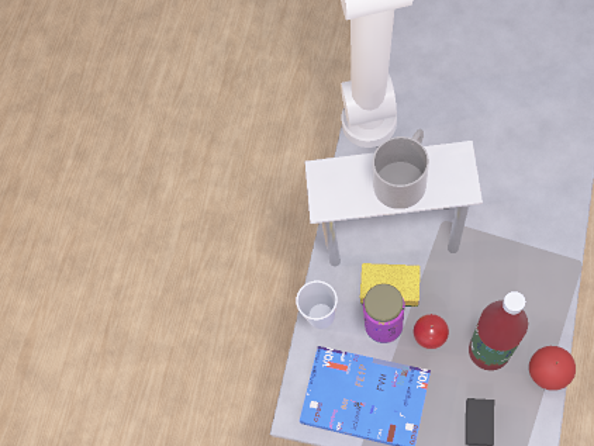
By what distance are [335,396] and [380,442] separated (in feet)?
0.379

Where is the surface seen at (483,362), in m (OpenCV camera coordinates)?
(0.331, 0.247, 1.380)

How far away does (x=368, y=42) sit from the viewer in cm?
125.2

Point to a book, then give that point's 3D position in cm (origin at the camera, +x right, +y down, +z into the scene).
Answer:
[365, 397], at (12.4, 31.4, 139.3)

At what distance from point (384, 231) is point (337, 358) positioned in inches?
11.02

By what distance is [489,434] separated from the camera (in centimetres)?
134.3

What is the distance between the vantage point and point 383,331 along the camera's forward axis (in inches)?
54.25

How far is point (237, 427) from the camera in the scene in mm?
2027

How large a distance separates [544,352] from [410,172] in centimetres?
39.2

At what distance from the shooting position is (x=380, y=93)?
146.8 centimetres

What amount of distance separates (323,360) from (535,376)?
0.374 m

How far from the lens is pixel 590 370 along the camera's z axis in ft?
6.523

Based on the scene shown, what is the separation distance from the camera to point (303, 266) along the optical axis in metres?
2.185

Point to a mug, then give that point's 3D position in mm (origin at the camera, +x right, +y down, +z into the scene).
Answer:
[400,169], at (175, -88, 1342)

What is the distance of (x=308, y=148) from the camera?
91.66 inches

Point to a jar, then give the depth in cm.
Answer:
(383, 313), 132.8 cm

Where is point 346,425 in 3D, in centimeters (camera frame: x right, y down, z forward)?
(9.0, 36.2, 137.6)

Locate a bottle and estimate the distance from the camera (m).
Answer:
(498, 332), 1.234 m
